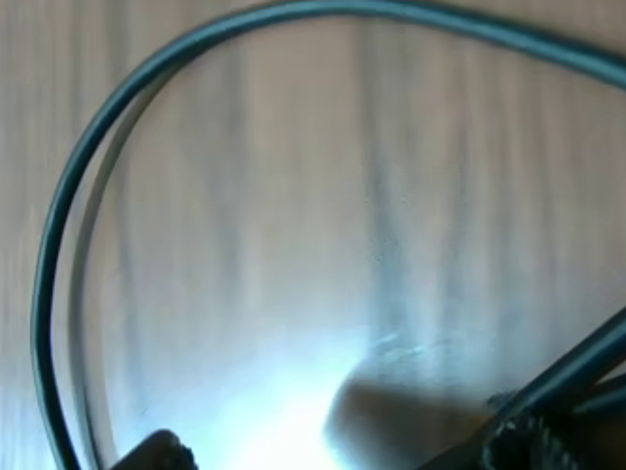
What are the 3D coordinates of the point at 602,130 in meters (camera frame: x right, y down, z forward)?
(0.047, -0.017, 0.097)

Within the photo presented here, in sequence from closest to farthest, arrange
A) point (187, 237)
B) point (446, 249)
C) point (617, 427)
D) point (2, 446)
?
point (617, 427)
point (446, 249)
point (187, 237)
point (2, 446)

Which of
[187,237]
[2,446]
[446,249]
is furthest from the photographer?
[2,446]

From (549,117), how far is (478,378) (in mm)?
46

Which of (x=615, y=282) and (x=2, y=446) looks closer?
(x=615, y=282)

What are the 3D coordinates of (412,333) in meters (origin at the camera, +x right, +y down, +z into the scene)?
(0.018, 0.018, 0.109)

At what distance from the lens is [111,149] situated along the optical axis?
15.7 cm

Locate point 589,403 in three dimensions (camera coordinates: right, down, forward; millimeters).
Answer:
(41, 25, 88)

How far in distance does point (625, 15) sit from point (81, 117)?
0.429 feet

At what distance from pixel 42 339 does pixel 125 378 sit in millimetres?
29

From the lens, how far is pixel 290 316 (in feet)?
0.40

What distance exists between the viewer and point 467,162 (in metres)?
0.11

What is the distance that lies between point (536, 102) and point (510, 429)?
0.06 m

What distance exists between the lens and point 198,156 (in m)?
0.14

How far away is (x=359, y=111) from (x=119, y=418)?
0.09 meters

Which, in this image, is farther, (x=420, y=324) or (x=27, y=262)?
(x=27, y=262)

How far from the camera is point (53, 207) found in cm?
16.0

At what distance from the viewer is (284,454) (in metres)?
0.12

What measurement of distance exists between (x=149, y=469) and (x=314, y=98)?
79mm

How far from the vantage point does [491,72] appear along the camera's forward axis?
108mm

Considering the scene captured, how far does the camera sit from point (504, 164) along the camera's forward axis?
105 mm

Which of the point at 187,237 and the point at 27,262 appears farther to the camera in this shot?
the point at 27,262

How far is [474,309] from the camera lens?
0.10 m
